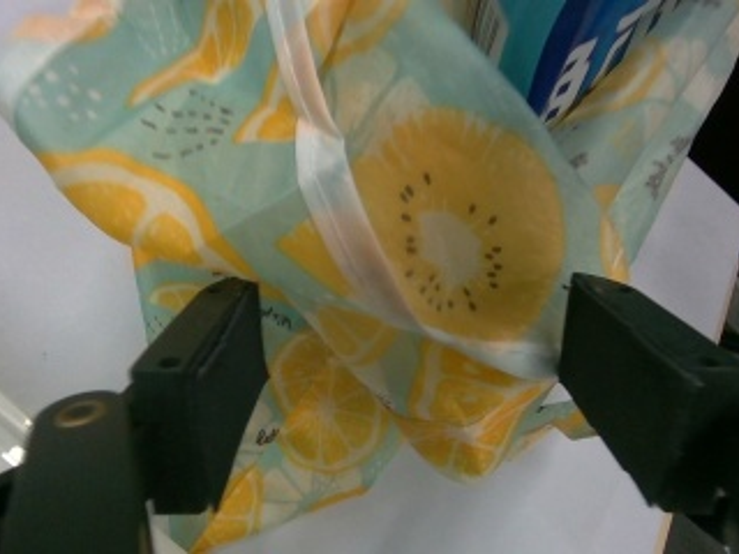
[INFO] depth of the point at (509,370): 9.9 centimeters
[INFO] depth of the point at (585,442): 26.7 centimeters
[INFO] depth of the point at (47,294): 19.6 centimeters
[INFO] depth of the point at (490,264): 9.3 centimeters
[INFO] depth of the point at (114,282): 20.7 centimeters
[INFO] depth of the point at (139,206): 8.7 centimeters
